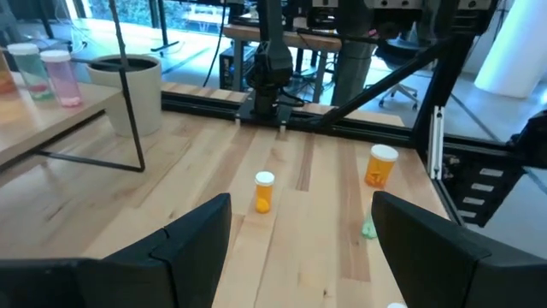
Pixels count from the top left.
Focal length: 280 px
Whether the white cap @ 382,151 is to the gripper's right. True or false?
true

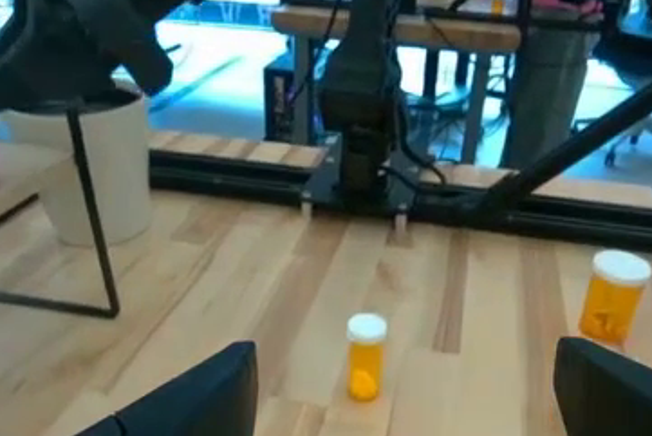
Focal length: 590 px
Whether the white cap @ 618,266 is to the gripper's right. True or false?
true

